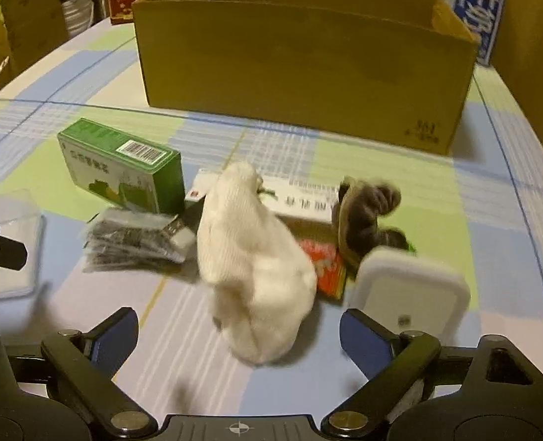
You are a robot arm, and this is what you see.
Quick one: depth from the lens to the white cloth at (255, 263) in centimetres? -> 18.7 cm
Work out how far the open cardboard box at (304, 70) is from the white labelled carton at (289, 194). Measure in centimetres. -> 13.9 cm
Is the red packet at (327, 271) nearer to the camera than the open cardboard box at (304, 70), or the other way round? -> The red packet
